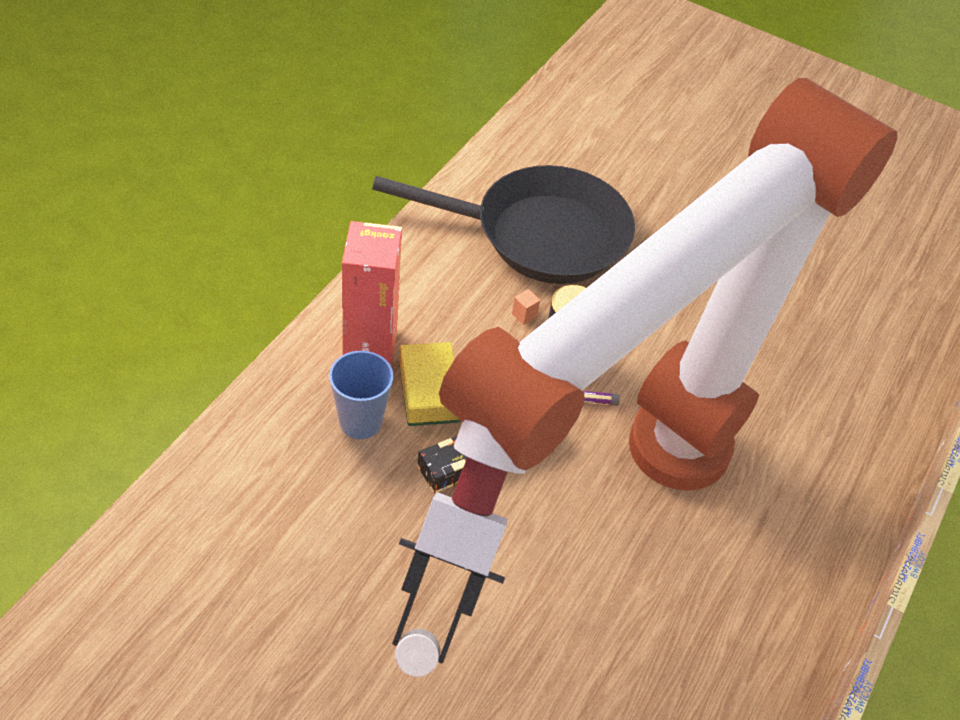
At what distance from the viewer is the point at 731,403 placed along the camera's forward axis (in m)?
1.468

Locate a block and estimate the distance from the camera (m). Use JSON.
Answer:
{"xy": [525, 306], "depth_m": 1.711}

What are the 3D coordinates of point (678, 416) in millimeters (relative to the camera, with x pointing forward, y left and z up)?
(1497, -250, -71)

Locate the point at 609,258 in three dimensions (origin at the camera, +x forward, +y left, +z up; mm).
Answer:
(1832, -200, 156)

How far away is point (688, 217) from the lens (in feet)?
4.102

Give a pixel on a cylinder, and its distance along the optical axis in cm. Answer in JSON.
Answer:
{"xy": [417, 652], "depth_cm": 127.6}

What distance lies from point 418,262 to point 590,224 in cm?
28.7

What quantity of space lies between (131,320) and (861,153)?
1.957m

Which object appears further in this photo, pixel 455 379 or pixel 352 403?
pixel 352 403

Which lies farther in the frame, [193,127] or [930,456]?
[193,127]

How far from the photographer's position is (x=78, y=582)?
4.656 feet

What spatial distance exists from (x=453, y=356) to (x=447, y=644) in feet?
1.562

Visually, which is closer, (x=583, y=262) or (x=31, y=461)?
(x=583, y=262)

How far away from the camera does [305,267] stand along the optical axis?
290.7 centimetres

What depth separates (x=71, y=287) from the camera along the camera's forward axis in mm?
2802

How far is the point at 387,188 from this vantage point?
1.799m

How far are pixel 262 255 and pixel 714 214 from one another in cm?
185.5

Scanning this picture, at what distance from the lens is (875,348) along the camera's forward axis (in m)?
1.768

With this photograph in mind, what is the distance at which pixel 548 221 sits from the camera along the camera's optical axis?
1.873 metres
